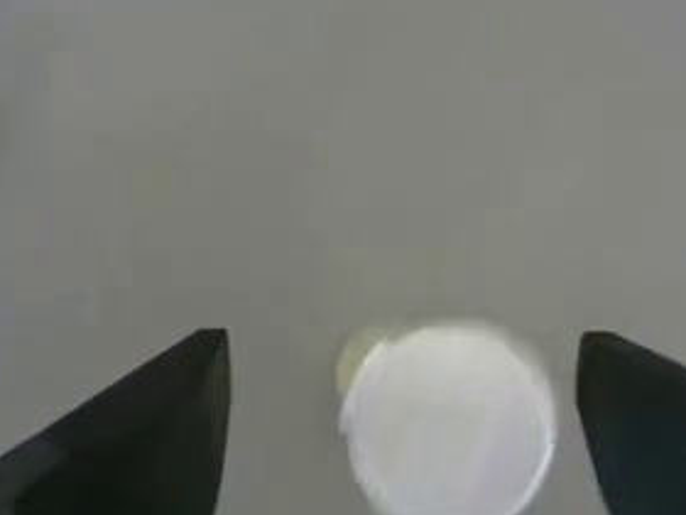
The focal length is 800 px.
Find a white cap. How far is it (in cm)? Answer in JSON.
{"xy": [447, 427], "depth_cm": 10.1}
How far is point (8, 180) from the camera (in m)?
0.16
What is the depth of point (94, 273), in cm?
15.8
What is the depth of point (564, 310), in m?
0.17
